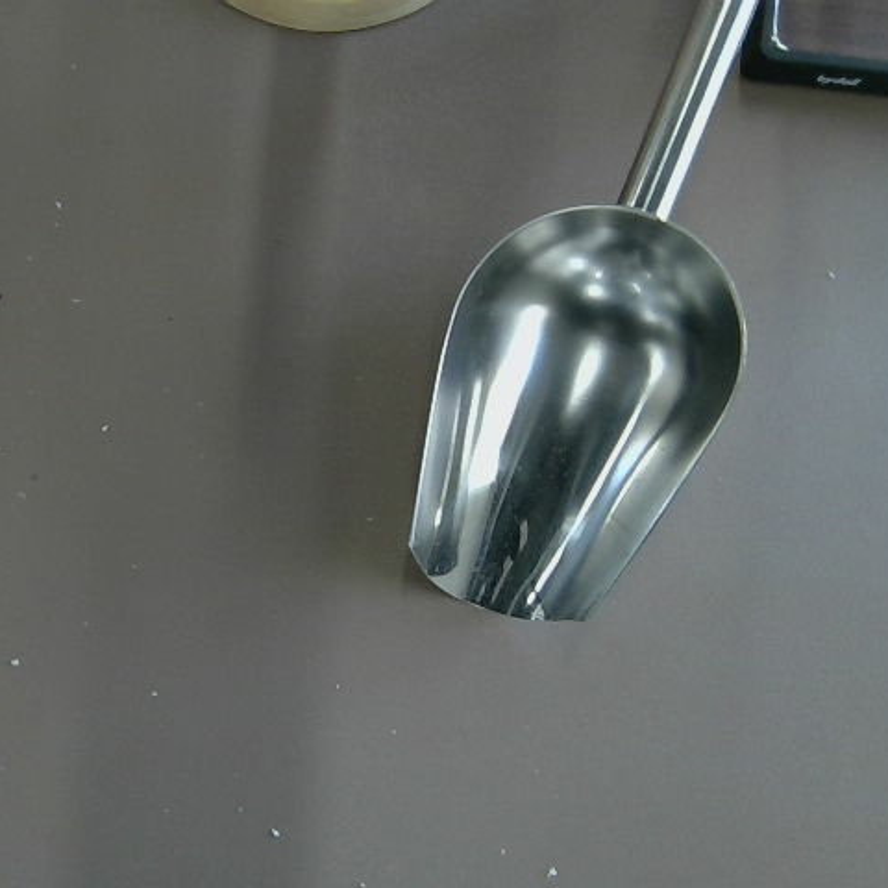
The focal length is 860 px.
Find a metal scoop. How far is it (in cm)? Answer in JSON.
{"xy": [591, 359], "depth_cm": 30.9}
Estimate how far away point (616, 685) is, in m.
0.320
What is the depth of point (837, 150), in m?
0.332
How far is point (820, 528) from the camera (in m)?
0.321
